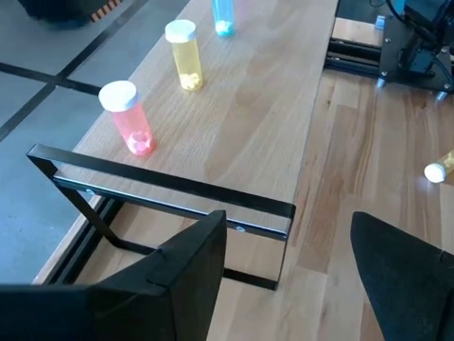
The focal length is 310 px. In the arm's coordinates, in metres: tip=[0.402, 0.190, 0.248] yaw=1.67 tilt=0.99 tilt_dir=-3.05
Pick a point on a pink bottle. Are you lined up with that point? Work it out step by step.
Pink bottle: at (118, 95)
Where the gripper would land if it went straight down: (275, 340)
Gap right in the image ~ -0.118 m
Gap up in the image ~ 0.128 m
Image right, in the arm's axes = (cos(yaw), sin(yaw)) = (cos(1.67), sin(1.67)) = (-0.099, 0.995)
Image up, in the arm's axes = (-sin(yaw), cos(yaw)) = (-0.995, -0.099)
Move = gap right * image right + gap up * image up = -0.118 * (-0.099, 0.995) + 0.128 * (-0.995, -0.099) = (-0.116, -0.130) m
New position = tip + move = (0.402, 0.190) + (-0.116, -0.130) = (0.286, 0.060) m
Length of the move = sqrt((-0.116)**2 + (-0.130)**2) = 0.174 m
Lined up (within 0.02 m)? 0.174 >= 0.02, so no
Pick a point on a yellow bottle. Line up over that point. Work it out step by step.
Yellow bottle: at (180, 29)
Where the gripper would land if it went straight down: (275, 340)
Gap right in the image ~ -0.087 m
Gap up in the image ~ 0.216 m
Image right, in the arm's axes = (cos(yaw), sin(yaw)) = (cos(1.67), sin(1.67)) = (-0.099, 0.995)
Image up, in the arm's axes = (-sin(yaw), cos(yaw)) = (-0.995, -0.099)
Move = gap right * image right + gap up * image up = -0.087 * (-0.099, 0.995) + 0.216 * (-0.995, -0.099) = (-0.206, -0.108) m
New position = tip + move = (0.402, 0.190) + (-0.206, -0.108) = (0.196, 0.082) m
Length of the move = sqrt((-0.206)**2 + (-0.108)**2) = 0.233 m
Lined up before the move (within 0.02 m)? 0.233 >= 0.02, so no
